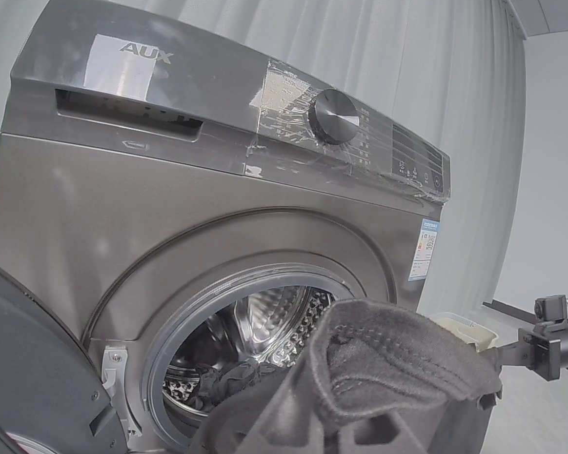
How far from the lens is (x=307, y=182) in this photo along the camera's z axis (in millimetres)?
263

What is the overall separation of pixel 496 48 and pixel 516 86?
0.549m

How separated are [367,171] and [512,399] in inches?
53.51

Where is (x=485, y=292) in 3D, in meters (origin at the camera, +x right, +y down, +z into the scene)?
(1.748, 0.609, 1.776)

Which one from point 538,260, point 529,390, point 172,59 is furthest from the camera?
point 538,260

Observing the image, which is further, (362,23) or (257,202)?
(362,23)

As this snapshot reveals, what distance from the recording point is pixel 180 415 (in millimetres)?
322

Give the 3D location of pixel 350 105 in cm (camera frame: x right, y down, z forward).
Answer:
(7.1, -13.6, 25.7)

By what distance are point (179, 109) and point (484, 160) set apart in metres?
1.793

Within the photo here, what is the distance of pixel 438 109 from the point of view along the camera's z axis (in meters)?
0.985

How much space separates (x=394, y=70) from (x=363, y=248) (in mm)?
865

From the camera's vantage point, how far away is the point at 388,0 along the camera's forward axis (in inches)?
29.98

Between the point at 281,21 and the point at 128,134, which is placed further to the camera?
the point at 281,21

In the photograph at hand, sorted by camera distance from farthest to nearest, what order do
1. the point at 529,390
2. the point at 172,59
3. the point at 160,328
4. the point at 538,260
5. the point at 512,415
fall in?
the point at 538,260
the point at 529,390
the point at 512,415
the point at 160,328
the point at 172,59

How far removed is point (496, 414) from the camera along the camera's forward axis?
67.4 centimetres

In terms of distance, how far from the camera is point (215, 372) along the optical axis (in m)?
0.499

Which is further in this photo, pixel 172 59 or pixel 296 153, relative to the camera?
pixel 296 153

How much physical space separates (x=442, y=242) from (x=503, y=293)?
1.437 meters

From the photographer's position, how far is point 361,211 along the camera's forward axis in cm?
31.0

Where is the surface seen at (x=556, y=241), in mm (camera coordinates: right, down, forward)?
(2340, 160, 1433)

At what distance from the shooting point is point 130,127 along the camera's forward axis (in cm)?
18.1

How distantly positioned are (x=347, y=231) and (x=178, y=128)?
0.738 ft

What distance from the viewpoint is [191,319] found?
0.796ft
